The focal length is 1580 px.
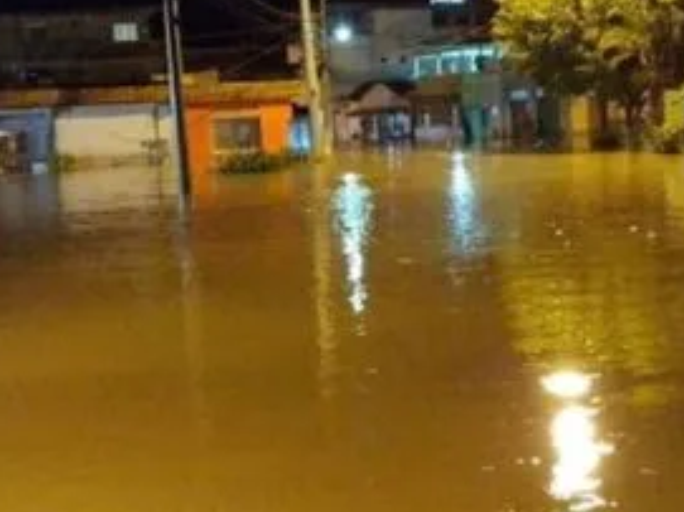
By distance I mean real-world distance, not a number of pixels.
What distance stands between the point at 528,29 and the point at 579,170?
13642 millimetres

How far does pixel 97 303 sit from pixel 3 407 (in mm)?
5191

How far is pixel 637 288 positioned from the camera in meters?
14.1

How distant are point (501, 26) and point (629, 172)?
1771cm

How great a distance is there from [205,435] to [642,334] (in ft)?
13.4

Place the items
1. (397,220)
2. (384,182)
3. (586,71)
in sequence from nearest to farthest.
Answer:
(397,220), (384,182), (586,71)

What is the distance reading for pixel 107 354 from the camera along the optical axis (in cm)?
1169

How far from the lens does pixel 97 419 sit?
9194 mm

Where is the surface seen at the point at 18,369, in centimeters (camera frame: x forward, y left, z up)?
(1117, 228, -80)

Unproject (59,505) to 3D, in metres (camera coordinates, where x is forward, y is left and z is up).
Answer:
(7.25, 1.29, -1.14)

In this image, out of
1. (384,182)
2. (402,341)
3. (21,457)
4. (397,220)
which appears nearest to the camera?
(21,457)

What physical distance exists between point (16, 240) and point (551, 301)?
11.9m

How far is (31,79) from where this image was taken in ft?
230

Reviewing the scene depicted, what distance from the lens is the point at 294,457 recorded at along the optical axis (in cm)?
803

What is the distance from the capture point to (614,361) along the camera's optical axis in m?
10.3

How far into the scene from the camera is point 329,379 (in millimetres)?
10186

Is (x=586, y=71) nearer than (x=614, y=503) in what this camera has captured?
No

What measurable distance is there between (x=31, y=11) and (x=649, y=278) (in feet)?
197

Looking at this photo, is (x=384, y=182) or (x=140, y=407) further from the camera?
(x=384, y=182)

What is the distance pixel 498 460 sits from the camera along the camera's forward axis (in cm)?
778

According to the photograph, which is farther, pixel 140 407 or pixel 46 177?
pixel 46 177

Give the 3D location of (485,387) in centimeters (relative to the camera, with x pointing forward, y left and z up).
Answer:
(970, -89, -81)

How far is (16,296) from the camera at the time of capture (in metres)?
15.8
